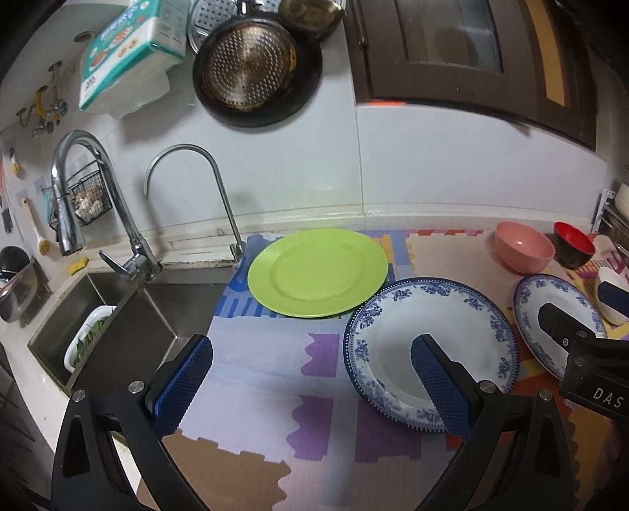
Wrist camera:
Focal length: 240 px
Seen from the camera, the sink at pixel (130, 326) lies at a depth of 16.8 inches.
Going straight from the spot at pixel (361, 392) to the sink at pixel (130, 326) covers 20.2 inches.
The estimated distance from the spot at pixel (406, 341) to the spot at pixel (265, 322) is 7.3 inches.
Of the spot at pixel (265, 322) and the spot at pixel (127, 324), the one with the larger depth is the spot at pixel (127, 324).
